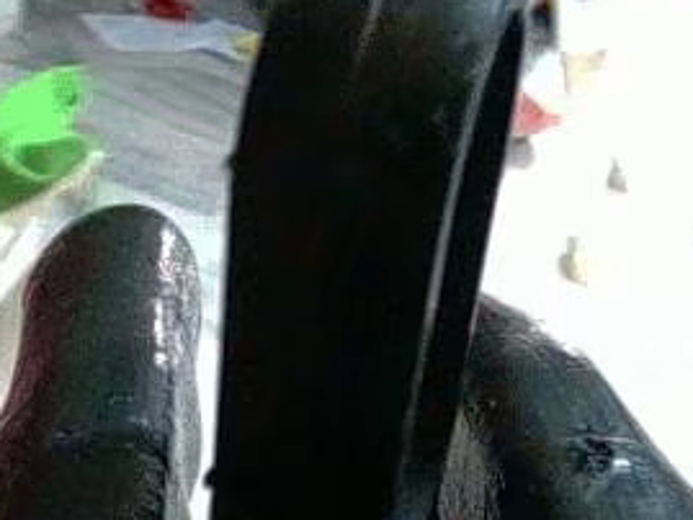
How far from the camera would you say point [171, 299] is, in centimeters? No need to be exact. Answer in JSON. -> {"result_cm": 8}
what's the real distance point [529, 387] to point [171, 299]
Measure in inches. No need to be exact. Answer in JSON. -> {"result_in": 1}
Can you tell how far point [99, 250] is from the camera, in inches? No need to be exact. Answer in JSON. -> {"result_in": 3}
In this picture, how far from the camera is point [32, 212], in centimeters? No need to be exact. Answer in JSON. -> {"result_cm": 82}
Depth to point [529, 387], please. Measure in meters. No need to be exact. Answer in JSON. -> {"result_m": 0.07}
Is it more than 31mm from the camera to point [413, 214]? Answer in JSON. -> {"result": true}
